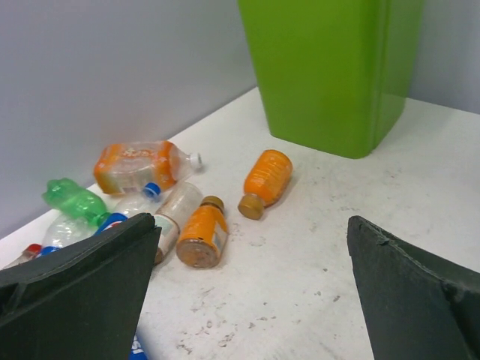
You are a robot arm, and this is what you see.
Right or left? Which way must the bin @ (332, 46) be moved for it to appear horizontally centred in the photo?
Left

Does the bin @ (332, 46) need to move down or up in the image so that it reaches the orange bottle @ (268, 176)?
Down

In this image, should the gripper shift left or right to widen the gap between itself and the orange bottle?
Left

